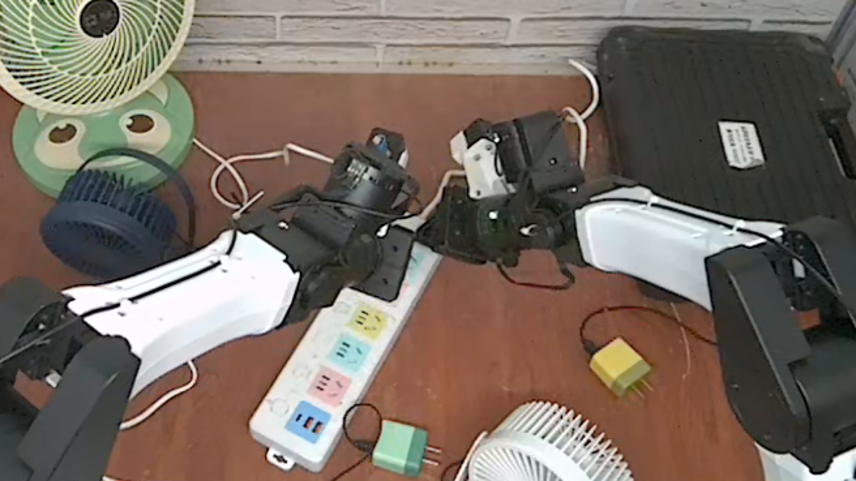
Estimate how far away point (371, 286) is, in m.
0.85
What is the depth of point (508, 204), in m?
0.90
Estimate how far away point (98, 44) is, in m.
0.96
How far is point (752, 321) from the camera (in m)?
0.56
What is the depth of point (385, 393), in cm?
95.0
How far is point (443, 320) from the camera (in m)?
1.01
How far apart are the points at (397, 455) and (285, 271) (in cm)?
32.0
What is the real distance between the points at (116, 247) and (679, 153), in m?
0.62
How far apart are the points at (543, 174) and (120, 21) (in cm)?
44.9
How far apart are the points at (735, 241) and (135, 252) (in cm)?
56.4
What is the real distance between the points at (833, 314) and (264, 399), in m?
0.51
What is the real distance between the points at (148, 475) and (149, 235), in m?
0.23
